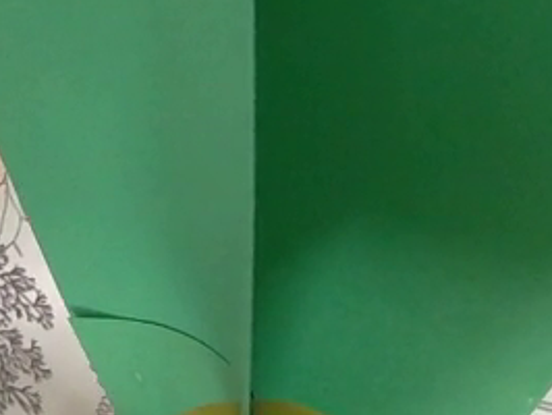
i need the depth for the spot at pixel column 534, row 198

9.9 cm

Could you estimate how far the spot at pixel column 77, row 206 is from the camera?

13.8 cm

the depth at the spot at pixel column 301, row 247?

11.6 cm

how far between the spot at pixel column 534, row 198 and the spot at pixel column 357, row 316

3.1 cm

